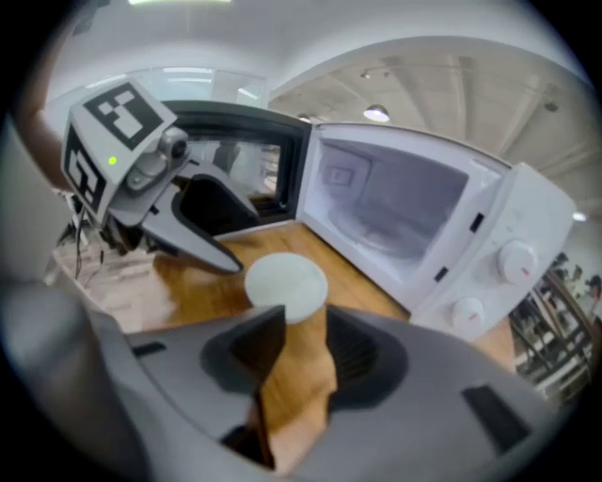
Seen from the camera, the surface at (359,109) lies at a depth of 328.8 cm.
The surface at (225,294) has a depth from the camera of 18.1 cm.
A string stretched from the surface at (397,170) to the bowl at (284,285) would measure 46.3 cm.
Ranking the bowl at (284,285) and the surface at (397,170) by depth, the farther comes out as the surface at (397,170).
